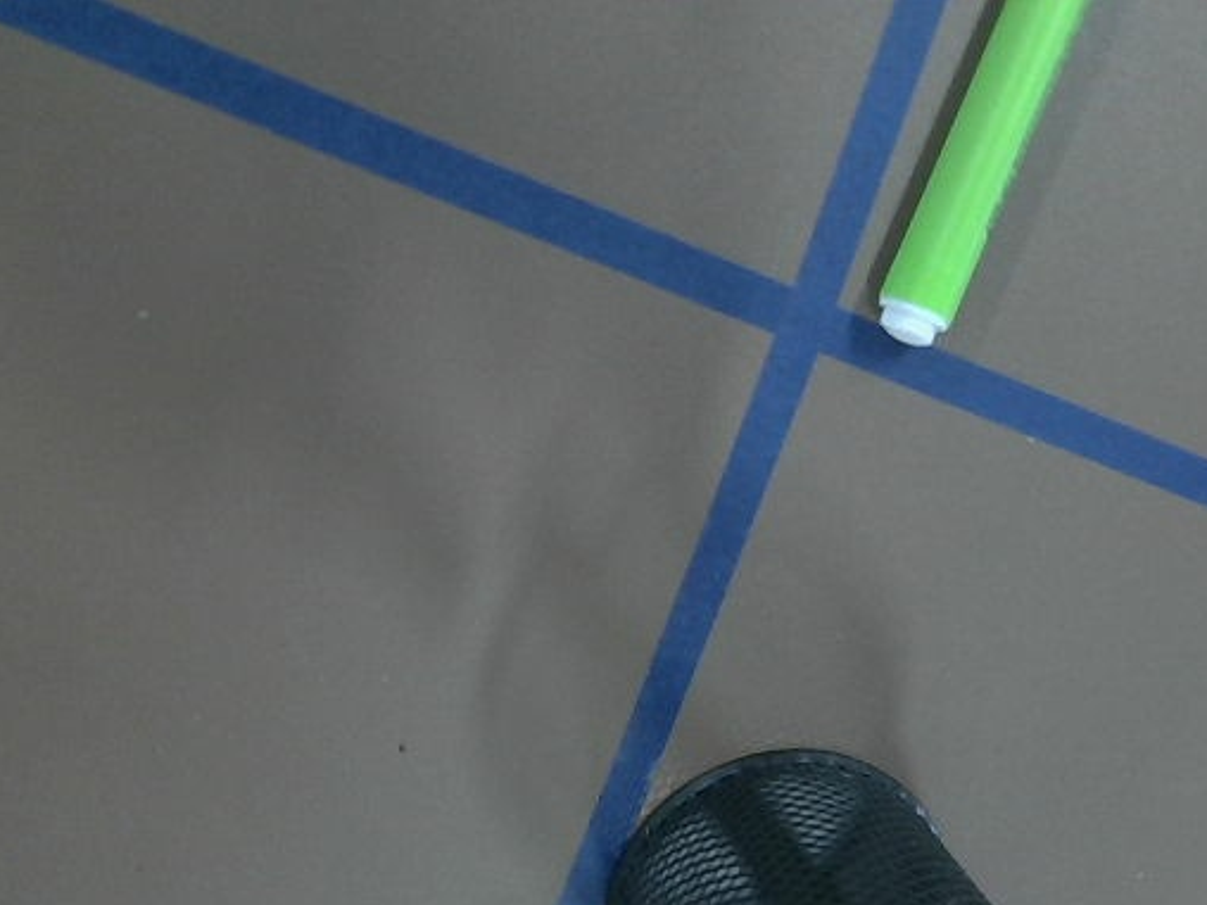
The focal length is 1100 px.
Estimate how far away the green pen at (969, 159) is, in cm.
21.7
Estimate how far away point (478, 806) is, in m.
0.239
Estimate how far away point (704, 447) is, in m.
0.231
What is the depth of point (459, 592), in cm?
22.7
